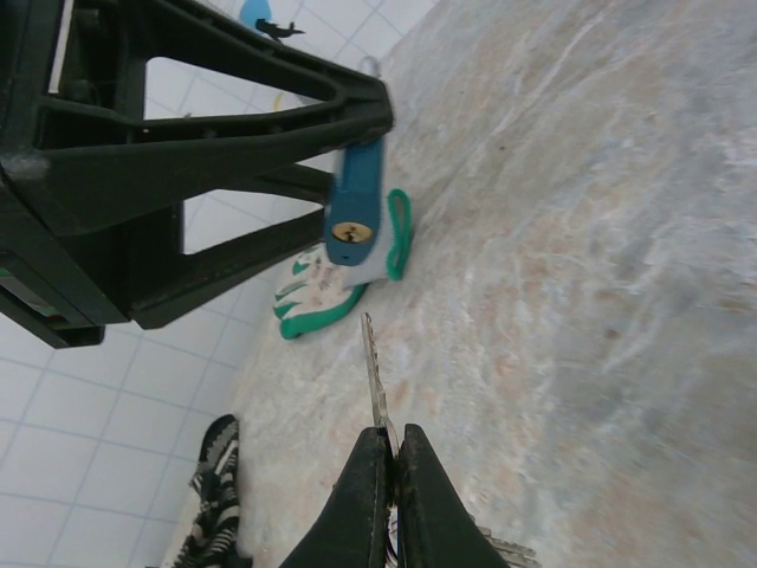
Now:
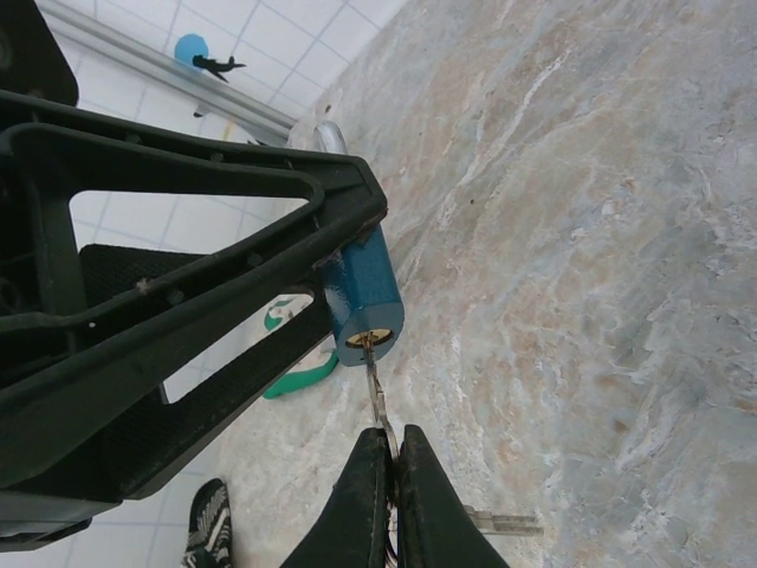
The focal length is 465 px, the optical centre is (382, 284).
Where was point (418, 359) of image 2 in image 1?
[432, 292]
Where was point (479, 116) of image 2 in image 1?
[519, 71]
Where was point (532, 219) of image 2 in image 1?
[556, 158]
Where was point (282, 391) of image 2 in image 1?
[301, 330]
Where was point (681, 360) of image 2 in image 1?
[677, 270]
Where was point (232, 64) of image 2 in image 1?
[292, 30]
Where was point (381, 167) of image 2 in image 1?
[420, 126]
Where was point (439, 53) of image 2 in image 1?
[489, 18]
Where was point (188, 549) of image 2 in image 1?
[196, 474]
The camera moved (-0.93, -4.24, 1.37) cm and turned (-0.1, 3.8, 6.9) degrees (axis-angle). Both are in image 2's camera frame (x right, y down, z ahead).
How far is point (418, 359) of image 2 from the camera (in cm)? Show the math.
Match in image 1: (432, 292)
Lens distortion: small
With the camera's turn undone = (432, 292) rotated by (0.1, -3.8, -6.9) degrees = (402, 287)
Disparity in y = 287 - 359 = -72 px
Pixels from centre = 287 - 284 = 3 px
Depth = (focal length * move down - pixels from centre * move ahead) / disparity = (465 * (-4.24) - 3 * 1.37) / (-72) = (-1971.6 - 4.11) / (-72) = -1975.71 / (-72) = 27.4 cm
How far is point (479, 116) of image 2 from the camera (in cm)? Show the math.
Match in image 1: (519, 71)
Lens distortion: small
With the camera's turn undone = (519, 71) rotated by (0.1, -3.8, -6.9) degrees = (460, 60)
Disparity in y = 60 - 116 = -56 px
Pixels from centre = 60 - 284 = -224 px
Depth = (focal length * move down - pixels from centre * move ahead) / disparity = (465 * (-4.24) - (-224) * 1.37) / (-56) = (-1971.6 - (-306.88)) / (-56) = -1664.72 / (-56) = 29.7 cm
